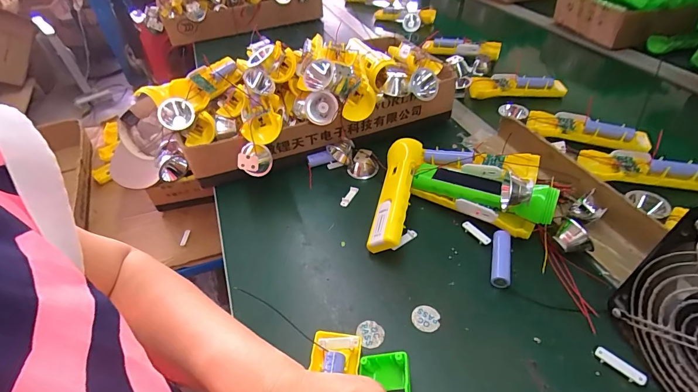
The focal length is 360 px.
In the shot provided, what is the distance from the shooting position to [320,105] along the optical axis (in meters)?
0.504

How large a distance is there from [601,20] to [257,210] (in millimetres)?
869

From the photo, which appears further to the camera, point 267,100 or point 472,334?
point 267,100

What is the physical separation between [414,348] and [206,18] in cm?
94.9

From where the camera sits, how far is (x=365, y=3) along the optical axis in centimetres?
116.9

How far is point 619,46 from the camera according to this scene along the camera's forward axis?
2.698ft

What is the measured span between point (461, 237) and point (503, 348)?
5.16 inches

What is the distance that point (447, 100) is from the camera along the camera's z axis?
57.1 cm

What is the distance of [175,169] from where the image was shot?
50.1cm

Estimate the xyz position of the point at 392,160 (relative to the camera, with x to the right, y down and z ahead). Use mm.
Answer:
(56, -46, 474)

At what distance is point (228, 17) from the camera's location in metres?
0.931

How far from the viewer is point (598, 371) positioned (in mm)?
309

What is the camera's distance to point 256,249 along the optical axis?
17.05 inches

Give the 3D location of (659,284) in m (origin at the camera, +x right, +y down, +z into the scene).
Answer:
(0.239, 0.068, 0.278)

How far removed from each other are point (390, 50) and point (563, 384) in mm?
546

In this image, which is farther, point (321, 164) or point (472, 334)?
point (321, 164)

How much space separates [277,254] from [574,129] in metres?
0.472

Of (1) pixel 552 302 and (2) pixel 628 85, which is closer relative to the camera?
(1) pixel 552 302

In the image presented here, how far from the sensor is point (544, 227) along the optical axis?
0.404m

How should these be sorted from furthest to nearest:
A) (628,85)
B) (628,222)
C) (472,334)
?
(628,85) > (628,222) > (472,334)

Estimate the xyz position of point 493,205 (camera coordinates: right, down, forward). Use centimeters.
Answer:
(16.7, 1.1, 41.7)

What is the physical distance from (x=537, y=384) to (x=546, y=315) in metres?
0.071

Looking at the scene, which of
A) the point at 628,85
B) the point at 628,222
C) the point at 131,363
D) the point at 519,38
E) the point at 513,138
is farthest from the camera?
the point at 519,38
